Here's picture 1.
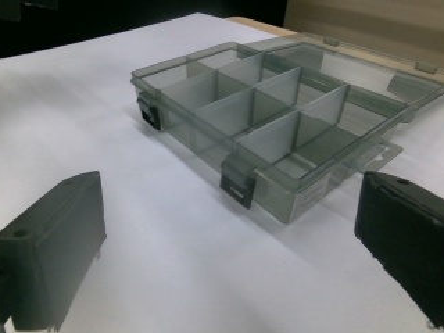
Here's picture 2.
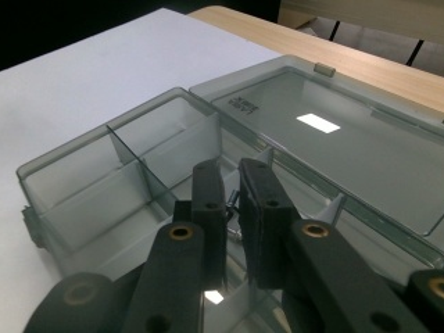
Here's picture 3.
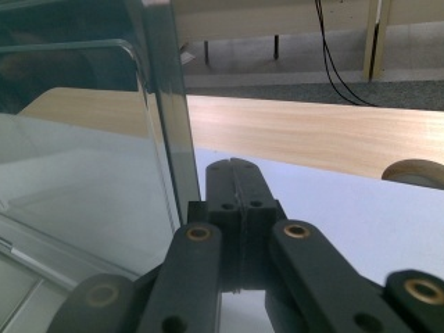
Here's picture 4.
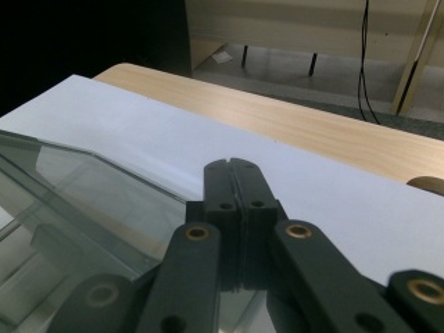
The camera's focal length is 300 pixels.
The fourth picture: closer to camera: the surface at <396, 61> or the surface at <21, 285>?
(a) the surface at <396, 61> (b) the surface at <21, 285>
(b) the surface at <21, 285>
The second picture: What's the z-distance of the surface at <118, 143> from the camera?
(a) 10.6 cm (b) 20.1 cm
(b) 20.1 cm
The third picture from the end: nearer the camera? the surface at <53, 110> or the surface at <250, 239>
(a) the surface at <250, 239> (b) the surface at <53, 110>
(a) the surface at <250, 239>
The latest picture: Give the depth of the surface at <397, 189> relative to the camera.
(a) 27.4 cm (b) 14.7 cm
(a) 27.4 cm
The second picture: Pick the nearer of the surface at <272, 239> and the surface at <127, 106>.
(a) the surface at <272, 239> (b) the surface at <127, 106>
(a) the surface at <272, 239>
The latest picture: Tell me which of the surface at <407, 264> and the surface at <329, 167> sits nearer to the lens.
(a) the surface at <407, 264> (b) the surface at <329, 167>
(a) the surface at <407, 264>
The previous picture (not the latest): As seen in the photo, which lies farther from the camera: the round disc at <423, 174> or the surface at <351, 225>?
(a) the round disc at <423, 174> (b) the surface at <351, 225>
(a) the round disc at <423, 174>
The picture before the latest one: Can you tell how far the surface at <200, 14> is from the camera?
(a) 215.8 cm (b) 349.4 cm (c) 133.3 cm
(c) 133.3 cm
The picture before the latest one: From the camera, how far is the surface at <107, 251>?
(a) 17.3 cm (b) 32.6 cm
(a) 17.3 cm
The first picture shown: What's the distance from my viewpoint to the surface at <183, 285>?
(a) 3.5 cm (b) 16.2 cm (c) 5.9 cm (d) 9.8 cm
(b) 16.2 cm
